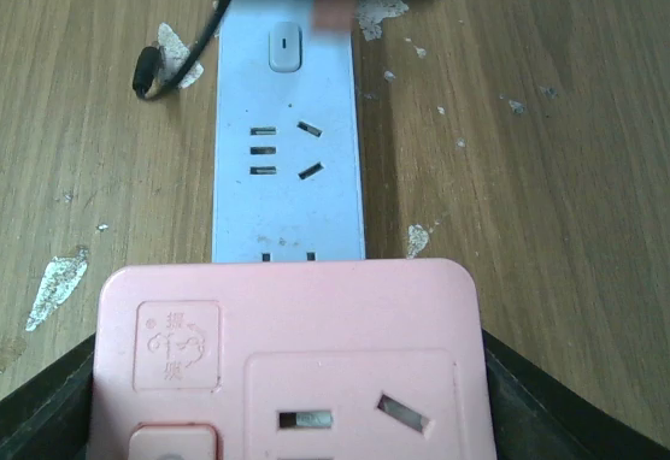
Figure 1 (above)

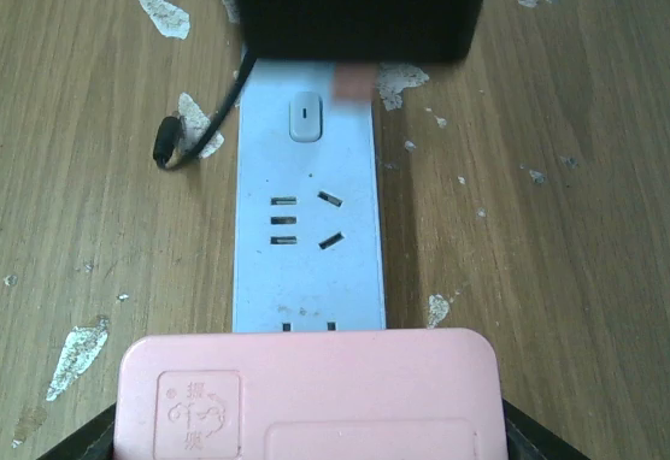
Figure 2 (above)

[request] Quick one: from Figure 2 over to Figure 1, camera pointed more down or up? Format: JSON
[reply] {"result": "down"}
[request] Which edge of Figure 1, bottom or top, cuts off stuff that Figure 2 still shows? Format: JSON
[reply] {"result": "top"}
